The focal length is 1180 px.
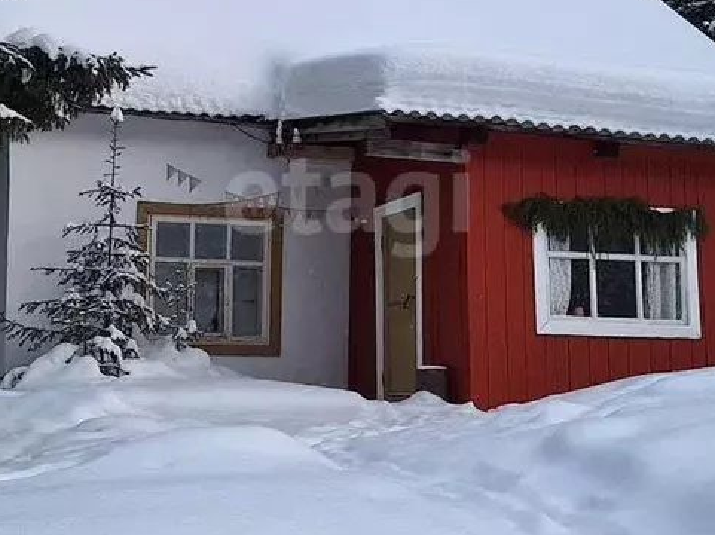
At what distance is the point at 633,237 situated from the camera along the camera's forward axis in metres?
10.2

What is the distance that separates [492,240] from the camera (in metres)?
9.67

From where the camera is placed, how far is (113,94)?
32.0 feet

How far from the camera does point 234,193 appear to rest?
10.8 m

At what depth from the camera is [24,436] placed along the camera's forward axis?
7.24m

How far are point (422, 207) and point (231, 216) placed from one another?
1.86 metres

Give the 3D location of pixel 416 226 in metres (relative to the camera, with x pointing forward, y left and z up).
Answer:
(10.23, -0.52, 0.36)

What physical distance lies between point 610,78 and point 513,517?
544 centimetres

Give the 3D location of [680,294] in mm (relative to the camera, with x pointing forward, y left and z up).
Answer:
(10424, -2847, -237)

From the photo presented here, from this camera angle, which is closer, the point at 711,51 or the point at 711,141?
the point at 711,141

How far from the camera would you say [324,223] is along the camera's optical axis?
36.7ft

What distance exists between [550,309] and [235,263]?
116 inches

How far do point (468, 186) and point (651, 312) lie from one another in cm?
210

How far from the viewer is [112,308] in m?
9.36

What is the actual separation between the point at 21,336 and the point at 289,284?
8.12ft

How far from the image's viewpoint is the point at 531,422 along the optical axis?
6.77 metres

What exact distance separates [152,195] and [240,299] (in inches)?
49.5

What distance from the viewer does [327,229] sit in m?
11.2

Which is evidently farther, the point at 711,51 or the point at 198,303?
the point at 711,51

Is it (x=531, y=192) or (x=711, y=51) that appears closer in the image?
(x=531, y=192)

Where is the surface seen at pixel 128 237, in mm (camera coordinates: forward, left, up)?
(9956, 1942, 262)
